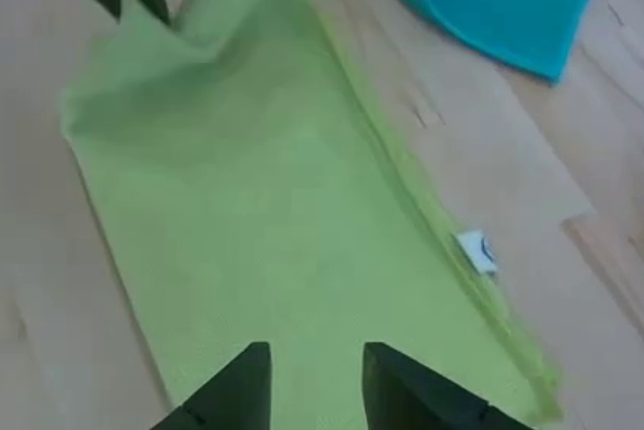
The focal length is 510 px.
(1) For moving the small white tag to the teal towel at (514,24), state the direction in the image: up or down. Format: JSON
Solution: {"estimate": "up"}
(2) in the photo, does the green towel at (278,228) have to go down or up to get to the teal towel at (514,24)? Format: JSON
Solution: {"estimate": "up"}
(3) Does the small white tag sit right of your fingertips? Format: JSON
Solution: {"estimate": true}
